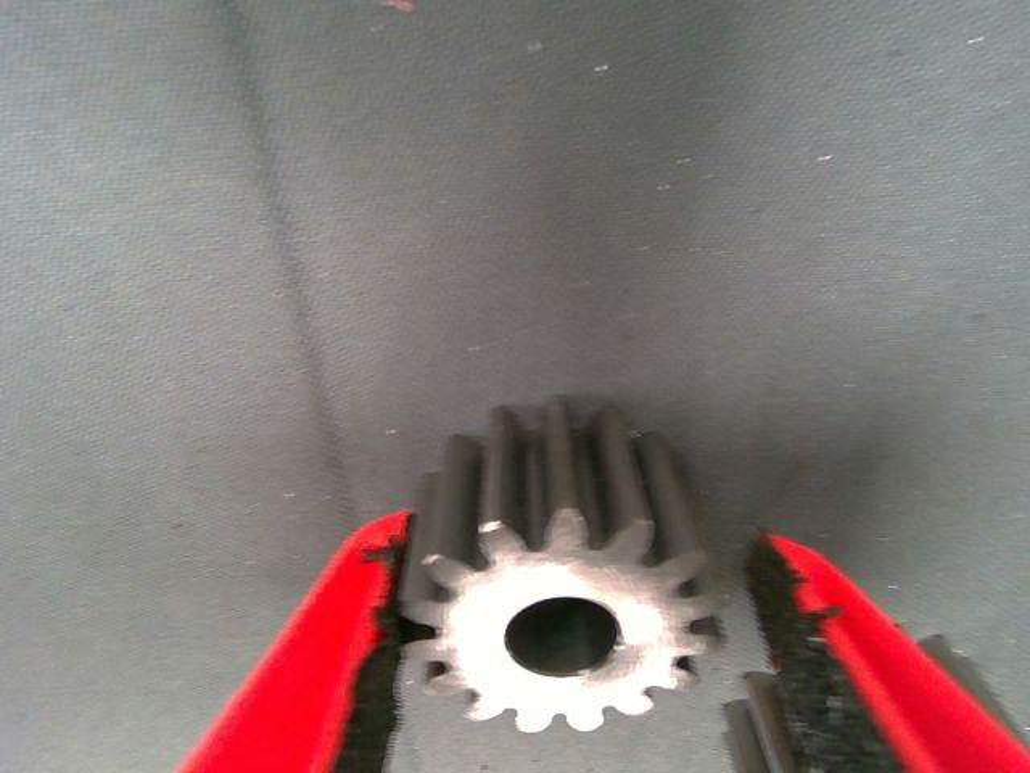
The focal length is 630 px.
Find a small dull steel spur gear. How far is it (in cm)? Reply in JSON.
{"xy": [556, 559], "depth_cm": 7.3}
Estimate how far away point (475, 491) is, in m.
0.085
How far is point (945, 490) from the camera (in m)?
0.105
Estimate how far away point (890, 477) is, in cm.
10.3
